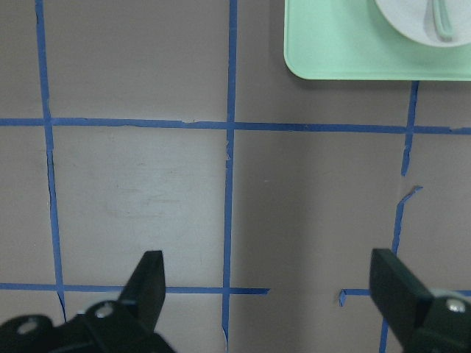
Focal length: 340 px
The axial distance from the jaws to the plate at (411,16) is 30.7 cm.
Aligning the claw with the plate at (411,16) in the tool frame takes 18.9 cm to the right and 17.5 cm up.
